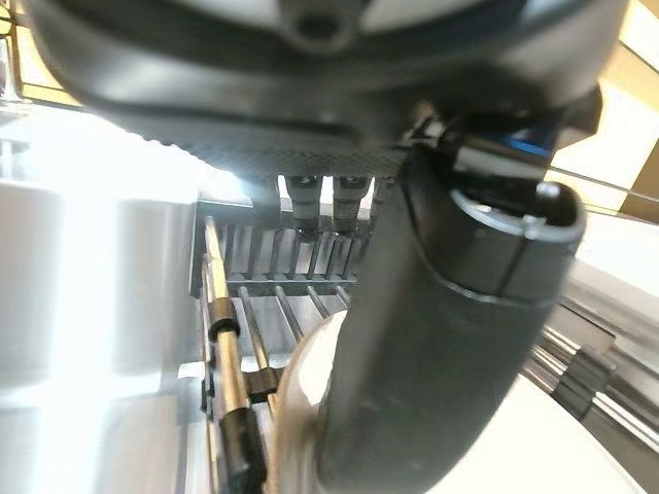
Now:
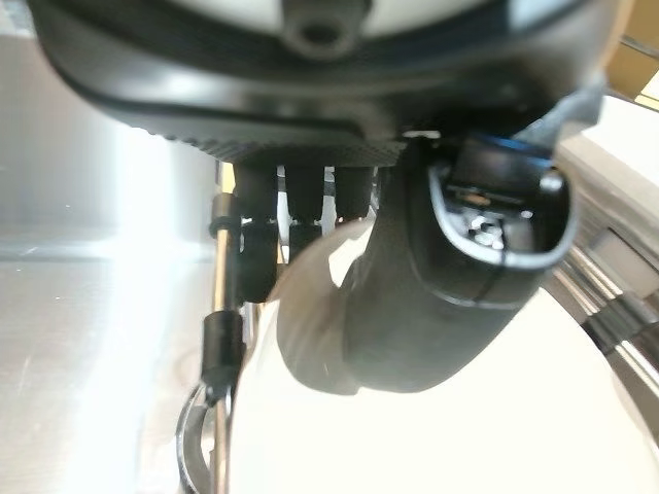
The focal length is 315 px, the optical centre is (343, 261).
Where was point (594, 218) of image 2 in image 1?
hidden
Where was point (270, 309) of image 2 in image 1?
[271, 412]
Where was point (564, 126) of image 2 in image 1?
on the gripper
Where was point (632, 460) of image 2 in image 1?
out of view
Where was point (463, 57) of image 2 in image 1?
on the gripper
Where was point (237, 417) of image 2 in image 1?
out of view
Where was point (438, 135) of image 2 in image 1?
on the gripper
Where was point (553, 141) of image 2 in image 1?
on the gripper
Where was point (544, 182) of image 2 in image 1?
on the gripper
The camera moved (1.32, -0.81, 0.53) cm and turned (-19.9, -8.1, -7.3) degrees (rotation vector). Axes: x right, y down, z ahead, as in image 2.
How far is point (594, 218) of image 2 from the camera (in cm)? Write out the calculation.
Same point in image 1: hidden, so can't triangulate
Depth ≈ 20.4 cm
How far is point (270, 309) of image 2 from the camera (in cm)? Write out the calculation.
Same point in image 1: (271, 412)
Lens distortion: small
Corrected for the turn = (271, 412) rotated by (19.9, 8.1, 7.3) degrees = (311, 284)
Disparity in x = 311 − 270 = 41 px
Pixels from centre = 311 − 343 = -32 px
Depth = (focal length × move right − pixels from centre × move ahead) / disparity = (315 × 1.32 − (-32) × 0.53) / 41 = (415.8 − (-16.96)) / 41 = 432.76 / 41 = 10.6 cm
